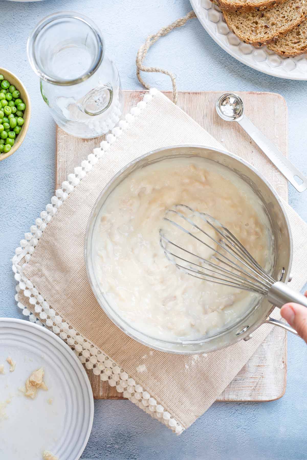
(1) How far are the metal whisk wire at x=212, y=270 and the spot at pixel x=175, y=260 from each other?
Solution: 0.045 m
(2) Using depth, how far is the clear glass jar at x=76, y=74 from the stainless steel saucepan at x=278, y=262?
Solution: 0.272 m
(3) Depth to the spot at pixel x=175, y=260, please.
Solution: 0.649 m
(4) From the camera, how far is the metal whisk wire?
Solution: 0.620 m
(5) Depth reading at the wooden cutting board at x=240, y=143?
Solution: 0.690 m
